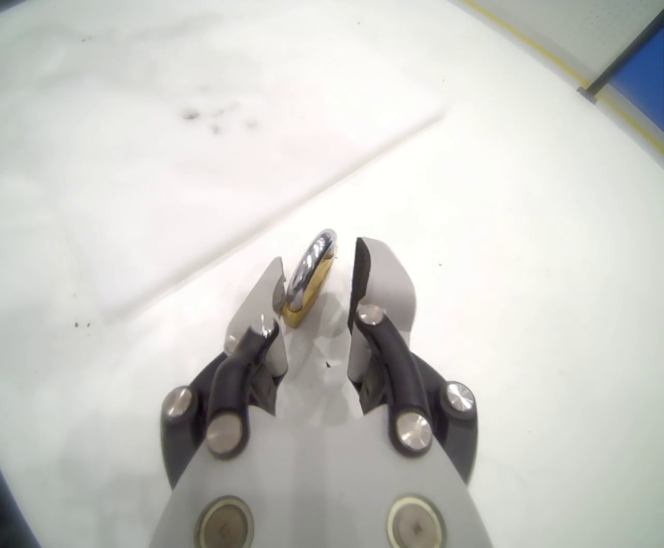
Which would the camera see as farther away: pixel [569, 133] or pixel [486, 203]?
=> Pixel [569, 133].
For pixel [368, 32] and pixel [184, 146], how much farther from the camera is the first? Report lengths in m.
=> 0.080 meters.
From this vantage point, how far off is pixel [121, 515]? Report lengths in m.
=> 0.108 meters.
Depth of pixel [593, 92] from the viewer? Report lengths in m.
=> 0.268 meters.
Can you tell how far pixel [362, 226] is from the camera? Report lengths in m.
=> 0.179 meters.
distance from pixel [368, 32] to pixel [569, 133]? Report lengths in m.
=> 0.240 meters.
